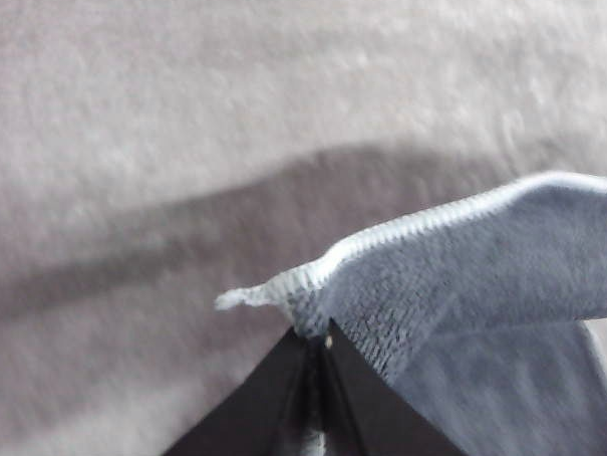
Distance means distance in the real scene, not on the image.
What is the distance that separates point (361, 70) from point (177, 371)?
0.153 metres

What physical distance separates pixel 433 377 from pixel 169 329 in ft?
0.392

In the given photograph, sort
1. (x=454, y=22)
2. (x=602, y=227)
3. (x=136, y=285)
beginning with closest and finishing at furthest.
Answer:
1. (x=136, y=285)
2. (x=454, y=22)
3. (x=602, y=227)

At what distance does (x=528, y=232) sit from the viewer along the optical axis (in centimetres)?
23.4

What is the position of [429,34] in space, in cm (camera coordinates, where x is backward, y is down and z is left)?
(-24.1, -10.2, -6.7)

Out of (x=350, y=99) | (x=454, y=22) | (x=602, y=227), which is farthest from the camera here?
(x=602, y=227)

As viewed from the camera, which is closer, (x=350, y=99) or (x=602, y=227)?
(x=350, y=99)

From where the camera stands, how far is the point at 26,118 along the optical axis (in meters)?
0.147

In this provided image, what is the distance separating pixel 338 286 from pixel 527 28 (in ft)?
0.772

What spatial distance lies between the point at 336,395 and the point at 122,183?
0.106m

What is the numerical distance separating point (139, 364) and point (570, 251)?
231 mm

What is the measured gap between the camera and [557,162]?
0.280 m

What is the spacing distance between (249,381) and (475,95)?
217 millimetres

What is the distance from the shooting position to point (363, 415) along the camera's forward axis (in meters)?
0.080

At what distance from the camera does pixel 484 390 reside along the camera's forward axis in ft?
0.717

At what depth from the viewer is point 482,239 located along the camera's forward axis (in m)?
0.211

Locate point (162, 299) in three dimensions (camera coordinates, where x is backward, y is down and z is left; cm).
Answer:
(-15.8, 2.5, 4.8)

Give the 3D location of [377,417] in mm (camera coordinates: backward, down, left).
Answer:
(-79, 33, -13)

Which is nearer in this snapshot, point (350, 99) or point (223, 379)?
point (223, 379)

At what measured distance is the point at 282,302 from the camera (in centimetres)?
13.1

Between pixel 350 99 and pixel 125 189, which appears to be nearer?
pixel 125 189

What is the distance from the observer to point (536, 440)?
0.755 ft

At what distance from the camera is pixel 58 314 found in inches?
5.64
